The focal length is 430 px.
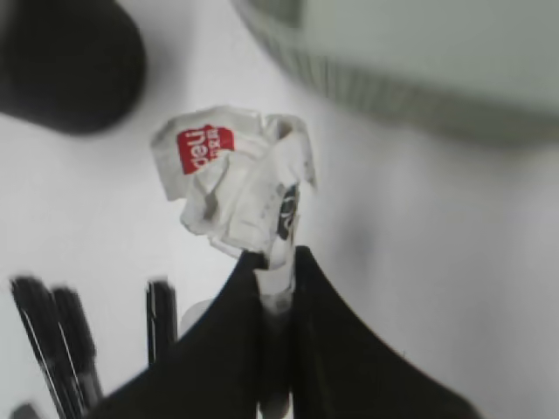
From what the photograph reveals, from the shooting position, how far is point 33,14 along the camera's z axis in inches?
5.89

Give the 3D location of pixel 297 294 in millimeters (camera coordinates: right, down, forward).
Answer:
(3, 22, 93)

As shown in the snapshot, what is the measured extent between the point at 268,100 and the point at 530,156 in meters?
0.135

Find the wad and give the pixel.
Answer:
(236, 188)

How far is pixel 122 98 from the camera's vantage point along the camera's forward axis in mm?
223

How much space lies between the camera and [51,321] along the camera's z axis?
22.7 centimetres

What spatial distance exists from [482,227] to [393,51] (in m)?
0.100

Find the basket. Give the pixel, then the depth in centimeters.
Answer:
(419,60), 21.3 centimeters

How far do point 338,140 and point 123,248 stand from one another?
0.129 metres

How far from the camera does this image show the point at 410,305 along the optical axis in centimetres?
22.5

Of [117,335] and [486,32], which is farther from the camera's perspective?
[117,335]

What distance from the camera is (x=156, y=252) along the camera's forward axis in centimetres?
23.1

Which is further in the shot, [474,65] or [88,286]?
[88,286]

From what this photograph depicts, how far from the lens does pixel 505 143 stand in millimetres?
219

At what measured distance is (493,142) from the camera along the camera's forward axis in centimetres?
21.9

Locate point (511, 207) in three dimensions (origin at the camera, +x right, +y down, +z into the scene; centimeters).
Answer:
(11.7, 0.7, 22.0)

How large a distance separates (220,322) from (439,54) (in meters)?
0.184

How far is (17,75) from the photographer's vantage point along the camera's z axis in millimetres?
160
